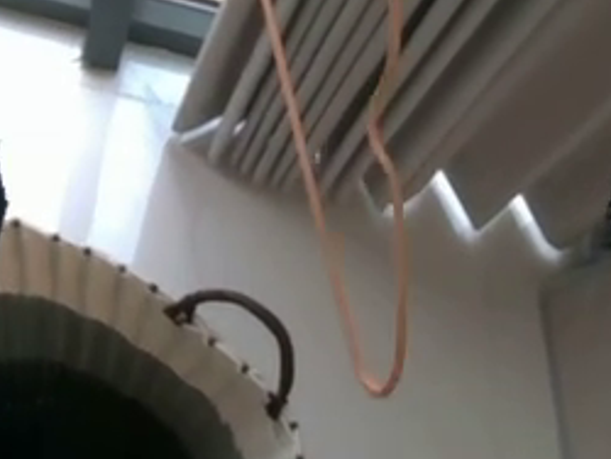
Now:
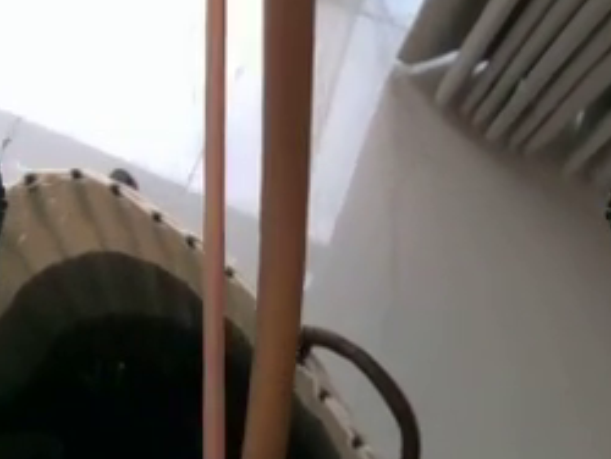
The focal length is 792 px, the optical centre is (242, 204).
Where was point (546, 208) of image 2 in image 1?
[306, 233]
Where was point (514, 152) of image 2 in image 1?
[275, 190]
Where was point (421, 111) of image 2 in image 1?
[198, 168]
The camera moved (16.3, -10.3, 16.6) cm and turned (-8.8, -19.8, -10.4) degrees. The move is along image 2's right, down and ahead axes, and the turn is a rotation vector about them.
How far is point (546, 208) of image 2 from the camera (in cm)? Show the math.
In image 1: (306, 233)
Lens distortion: small
Corrected for the turn = (306, 233) rotated by (8.8, 19.8, 10.4) degrees = (606, 146)
Shift in y = 146 - 208 = -62 px
Pixels from centre = 146 - 204 = -58 px
Depth = (focal length * move down - pixels from centre * move ahead) / shift = (792 * (-10.3) - (-58) * 16.6) / (-62) = (-8157.6 - (-962.8)) / (-62) = -7194.8 / (-62) = 116.0 cm
